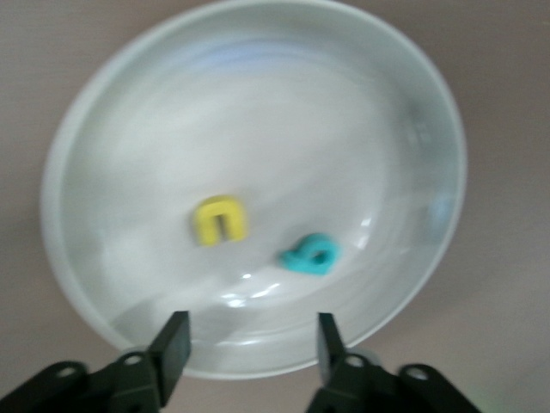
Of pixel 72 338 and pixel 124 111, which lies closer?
pixel 124 111

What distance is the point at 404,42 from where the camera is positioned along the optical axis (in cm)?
13.6

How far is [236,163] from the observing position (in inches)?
6.49

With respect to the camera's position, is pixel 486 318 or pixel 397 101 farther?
pixel 486 318

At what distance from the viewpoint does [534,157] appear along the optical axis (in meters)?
0.21

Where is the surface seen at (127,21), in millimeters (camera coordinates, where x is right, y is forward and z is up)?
(-61, 135, 76)

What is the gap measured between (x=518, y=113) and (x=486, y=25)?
5.9cm

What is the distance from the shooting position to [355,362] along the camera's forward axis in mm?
112

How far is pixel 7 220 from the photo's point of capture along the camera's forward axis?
0.517 feet

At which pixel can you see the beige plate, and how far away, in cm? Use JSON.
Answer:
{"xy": [103, 284], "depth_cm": 16.2}

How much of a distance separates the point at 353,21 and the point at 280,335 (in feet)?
0.59

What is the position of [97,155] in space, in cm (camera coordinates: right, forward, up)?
(-7.5, 13.8, 2.2)

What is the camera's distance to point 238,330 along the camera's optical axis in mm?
206

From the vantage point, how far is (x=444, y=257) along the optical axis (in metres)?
0.23

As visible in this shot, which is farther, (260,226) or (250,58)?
(260,226)

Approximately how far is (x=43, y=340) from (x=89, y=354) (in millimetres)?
27

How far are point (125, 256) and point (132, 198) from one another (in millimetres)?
31

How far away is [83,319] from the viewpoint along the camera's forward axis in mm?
190
